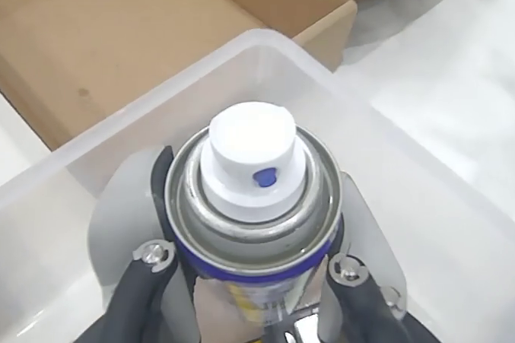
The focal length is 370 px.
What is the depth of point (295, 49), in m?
0.181
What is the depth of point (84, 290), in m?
0.214
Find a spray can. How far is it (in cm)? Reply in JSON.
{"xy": [254, 188], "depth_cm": 8.9}
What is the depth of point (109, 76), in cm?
28.8
